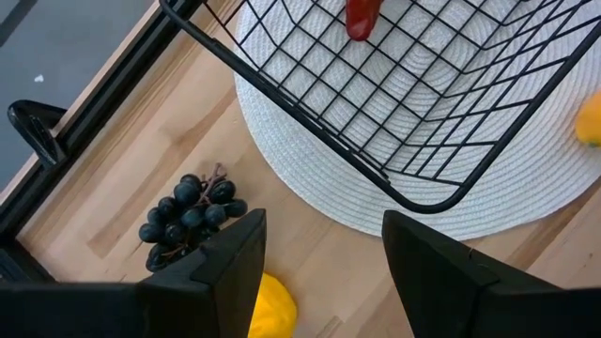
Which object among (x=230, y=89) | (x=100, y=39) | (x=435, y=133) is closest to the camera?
(x=435, y=133)

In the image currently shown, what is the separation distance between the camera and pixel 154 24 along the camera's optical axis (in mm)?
307

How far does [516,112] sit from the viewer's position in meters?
0.271

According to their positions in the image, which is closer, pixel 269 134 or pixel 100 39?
pixel 269 134

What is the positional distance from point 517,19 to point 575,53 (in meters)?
0.147

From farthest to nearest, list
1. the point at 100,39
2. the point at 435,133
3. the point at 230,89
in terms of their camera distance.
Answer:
the point at 100,39 → the point at 230,89 → the point at 435,133

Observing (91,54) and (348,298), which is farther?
(91,54)

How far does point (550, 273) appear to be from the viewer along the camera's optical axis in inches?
10.38

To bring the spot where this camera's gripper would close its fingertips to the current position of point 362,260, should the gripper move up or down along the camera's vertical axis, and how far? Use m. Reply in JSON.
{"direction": "down", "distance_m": 0.064}

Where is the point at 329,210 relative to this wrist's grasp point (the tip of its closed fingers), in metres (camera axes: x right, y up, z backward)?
(0.015, -0.018, -0.178)

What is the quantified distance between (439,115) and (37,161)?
40.4 cm

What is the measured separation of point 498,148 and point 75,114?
37.1 centimetres

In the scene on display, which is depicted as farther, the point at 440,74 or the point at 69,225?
the point at 69,225

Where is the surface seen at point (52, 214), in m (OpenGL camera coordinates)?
(-0.269, -0.046, -0.323)

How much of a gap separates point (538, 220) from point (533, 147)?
0.064 metres

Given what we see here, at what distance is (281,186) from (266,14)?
0.566 ft

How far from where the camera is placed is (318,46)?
29.5 centimetres

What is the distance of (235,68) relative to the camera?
0.176 metres

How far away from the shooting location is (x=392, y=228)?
0.098m

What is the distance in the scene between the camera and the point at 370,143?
0.285 metres

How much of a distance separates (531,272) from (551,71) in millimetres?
180

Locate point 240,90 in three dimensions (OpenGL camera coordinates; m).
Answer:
(-0.062, 0.081, -0.304)

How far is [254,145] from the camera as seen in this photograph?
30.1 cm

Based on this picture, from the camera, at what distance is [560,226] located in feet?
0.868

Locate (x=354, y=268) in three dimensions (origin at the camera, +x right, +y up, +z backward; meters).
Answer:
(0.048, -0.091, -0.284)

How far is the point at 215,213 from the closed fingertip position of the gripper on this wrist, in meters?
0.158

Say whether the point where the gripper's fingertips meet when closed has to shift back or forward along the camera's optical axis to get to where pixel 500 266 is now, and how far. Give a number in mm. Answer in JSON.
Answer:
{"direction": "back", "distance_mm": 43}
